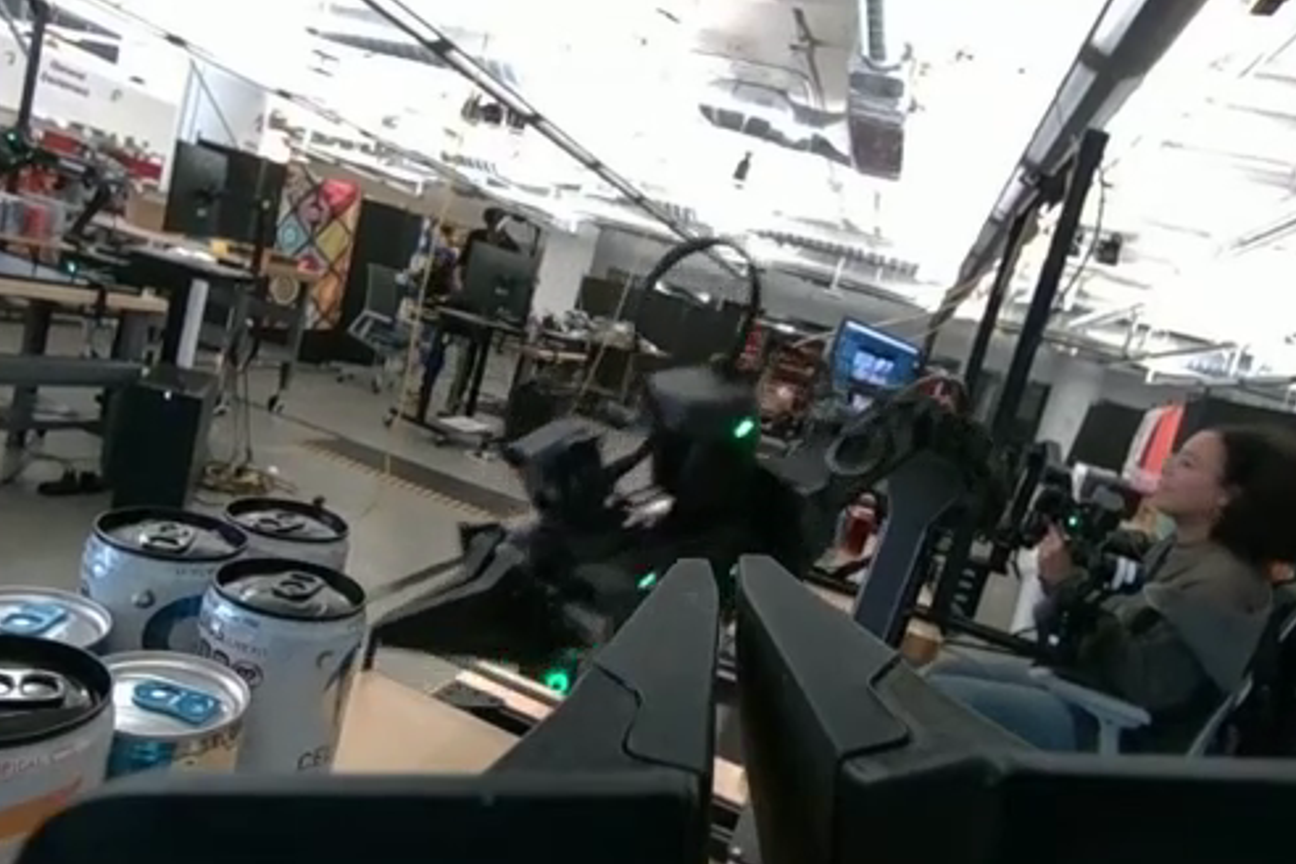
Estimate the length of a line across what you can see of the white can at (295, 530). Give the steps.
Actual size ~ 5.0 cm
Edges: (229, 519), (348, 540)
Apparent size = sqrt((348 - 229)**2 + (540 - 519)**2) = 121 px
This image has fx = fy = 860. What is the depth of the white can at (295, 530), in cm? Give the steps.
Distance = focal length * actual size / apparent size = 860 * 5.0 / 121 = 35.5 cm
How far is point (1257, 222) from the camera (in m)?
4.451
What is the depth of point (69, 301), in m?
3.205
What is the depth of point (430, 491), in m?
4.711
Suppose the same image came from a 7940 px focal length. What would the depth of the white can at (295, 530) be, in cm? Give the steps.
Distance = focal length * actual size / apparent size = 7940 * 5.0 / 121 = 328.1 cm
